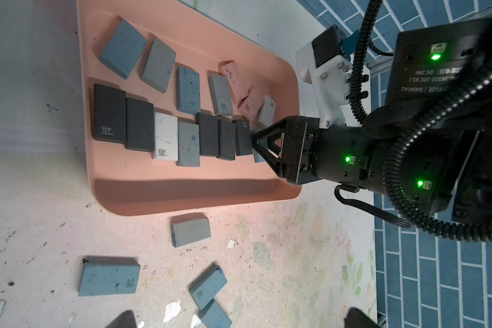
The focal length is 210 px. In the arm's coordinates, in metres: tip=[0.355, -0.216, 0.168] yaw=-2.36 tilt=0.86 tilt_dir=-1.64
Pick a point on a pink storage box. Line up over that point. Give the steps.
Pink storage box: at (173, 198)
Spot straight below the gripper: (137, 253)
Error right in the image ≈ 0.036 m
Error up in the image ≈ 0.052 m
Image right, in the arm's axes = (cos(yaw), sin(yaw)) = (cos(-2.36), sin(-2.36)) = (-0.710, -0.704)
Image up, in the arm's axes = (-sin(yaw), cos(yaw)) = (0.704, -0.710)
Move = error right × image right + error up × image up = 0.036 × (-0.710, -0.704) + 0.052 × (0.704, -0.710) = (0.011, -0.062) m
Target = tip + move = (0.355, -0.216) + (0.011, -0.062) = (0.366, -0.278) m
Length of the move = √(0.011² + (-0.062)²) = 0.063 m
Lined up before the move (within 0.02 m)? 0.063 ≥ 0.02, so no
